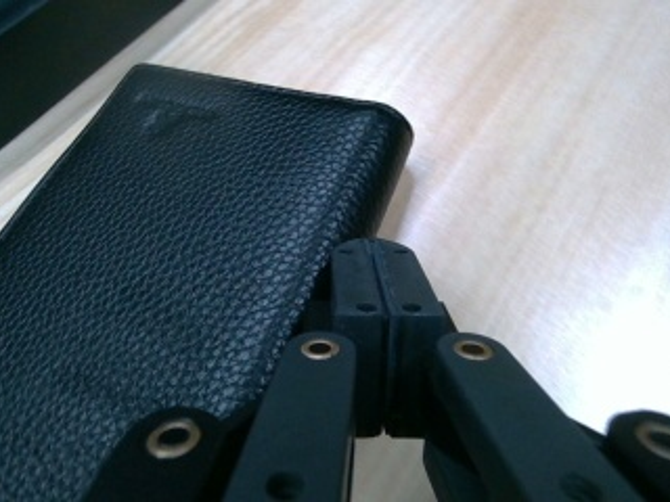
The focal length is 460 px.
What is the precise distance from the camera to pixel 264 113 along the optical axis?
116mm

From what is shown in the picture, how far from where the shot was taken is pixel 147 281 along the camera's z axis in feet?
0.312

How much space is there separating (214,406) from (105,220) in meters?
0.052

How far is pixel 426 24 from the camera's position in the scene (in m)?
0.170

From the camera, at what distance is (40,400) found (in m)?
0.086

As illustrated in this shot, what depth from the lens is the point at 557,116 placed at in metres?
0.142

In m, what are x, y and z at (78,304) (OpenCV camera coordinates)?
(-0.054, 0.011, 0.095)

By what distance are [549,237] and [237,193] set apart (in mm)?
83

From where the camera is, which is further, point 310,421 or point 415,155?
point 415,155

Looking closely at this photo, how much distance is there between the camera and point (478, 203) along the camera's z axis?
130mm

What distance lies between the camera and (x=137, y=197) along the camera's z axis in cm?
10.7

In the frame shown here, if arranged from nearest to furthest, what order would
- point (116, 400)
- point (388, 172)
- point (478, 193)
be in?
point (116, 400) < point (388, 172) < point (478, 193)

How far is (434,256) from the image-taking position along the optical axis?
0.406ft

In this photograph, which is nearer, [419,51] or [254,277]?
[254,277]

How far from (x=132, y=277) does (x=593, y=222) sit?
11.7cm

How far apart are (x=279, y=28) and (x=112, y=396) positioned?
14.9cm

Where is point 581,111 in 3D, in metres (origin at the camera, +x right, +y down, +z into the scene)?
(0.076, -0.043, 0.142)
